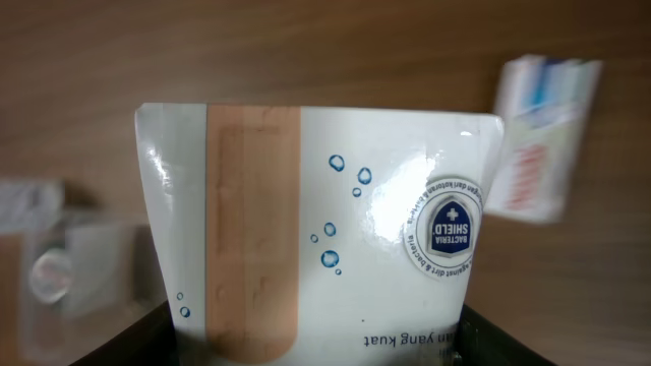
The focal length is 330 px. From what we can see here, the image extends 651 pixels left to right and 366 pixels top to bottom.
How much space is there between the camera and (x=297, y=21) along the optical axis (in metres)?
0.331

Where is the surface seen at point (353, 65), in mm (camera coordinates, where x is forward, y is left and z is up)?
(312, -29, 110)

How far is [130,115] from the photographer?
1.262 feet

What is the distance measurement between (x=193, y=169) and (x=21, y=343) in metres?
0.540

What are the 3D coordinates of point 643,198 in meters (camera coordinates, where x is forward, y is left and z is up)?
(0.245, -0.240, -0.013)

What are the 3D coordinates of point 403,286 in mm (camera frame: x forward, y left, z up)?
(70, -17, -22)

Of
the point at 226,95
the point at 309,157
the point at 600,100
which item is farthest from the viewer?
the point at 226,95

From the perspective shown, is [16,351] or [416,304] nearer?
[416,304]

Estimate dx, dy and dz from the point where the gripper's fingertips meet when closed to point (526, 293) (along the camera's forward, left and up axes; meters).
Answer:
(0.169, -0.165, -0.055)

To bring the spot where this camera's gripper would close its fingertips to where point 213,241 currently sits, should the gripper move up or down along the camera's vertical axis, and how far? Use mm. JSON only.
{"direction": "up", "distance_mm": 23}

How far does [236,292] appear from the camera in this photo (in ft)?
0.221

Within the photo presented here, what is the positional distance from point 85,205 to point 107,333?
0.154 metres

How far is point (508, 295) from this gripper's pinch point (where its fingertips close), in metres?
0.237

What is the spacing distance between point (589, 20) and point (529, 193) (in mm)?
149

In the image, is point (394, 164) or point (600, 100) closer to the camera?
point (394, 164)

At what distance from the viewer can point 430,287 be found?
71mm

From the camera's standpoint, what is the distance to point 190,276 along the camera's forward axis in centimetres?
6.7

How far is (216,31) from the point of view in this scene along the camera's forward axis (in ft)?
1.171

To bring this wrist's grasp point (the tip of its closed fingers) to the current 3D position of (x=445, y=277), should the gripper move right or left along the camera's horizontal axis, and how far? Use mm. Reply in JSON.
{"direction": "right", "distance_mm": 27}

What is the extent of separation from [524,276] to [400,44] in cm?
22.5

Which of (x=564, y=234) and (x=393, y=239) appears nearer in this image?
(x=393, y=239)

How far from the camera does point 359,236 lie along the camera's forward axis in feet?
0.226

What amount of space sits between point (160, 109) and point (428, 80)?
270mm

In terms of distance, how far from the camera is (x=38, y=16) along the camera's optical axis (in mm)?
437

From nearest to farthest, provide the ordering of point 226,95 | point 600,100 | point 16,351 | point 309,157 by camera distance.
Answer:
point 309,157 < point 600,100 < point 226,95 < point 16,351

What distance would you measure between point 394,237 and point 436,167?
1.7cm

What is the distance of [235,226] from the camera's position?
0.220 feet
